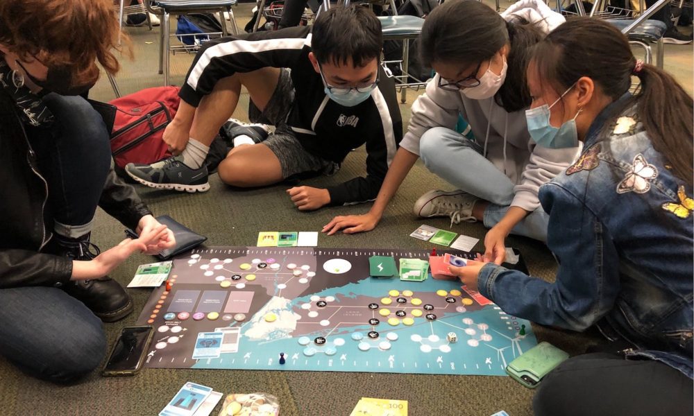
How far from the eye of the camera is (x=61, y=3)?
2.79 feet

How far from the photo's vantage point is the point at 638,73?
90cm

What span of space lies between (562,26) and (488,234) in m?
0.58

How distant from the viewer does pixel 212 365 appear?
105 centimetres

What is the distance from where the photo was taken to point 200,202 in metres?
1.79

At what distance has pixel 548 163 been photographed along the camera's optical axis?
1.38 metres

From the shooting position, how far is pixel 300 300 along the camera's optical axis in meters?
1.23

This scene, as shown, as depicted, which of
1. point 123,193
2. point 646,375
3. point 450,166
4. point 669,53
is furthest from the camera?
point 669,53

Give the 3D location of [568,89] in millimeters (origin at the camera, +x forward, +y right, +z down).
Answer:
(945, 401, -214)

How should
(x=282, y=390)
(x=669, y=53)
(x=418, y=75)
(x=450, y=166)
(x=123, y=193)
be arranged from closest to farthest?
(x=282, y=390) → (x=123, y=193) → (x=450, y=166) → (x=418, y=75) → (x=669, y=53)

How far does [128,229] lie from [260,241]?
0.39 meters

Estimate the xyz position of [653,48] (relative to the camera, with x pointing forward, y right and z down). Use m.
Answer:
(3.90, 2.28, -1.19)

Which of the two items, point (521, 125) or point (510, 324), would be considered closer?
point (510, 324)

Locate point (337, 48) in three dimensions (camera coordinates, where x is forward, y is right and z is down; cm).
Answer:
(144, -3, -44)

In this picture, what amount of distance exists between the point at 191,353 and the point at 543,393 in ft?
2.25

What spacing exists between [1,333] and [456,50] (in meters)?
1.10

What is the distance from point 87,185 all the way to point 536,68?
3.24 ft

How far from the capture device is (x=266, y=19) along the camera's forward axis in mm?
3742

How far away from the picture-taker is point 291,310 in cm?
120

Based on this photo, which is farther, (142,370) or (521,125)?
(521,125)

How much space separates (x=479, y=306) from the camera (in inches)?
48.2

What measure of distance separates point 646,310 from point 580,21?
1.71 ft
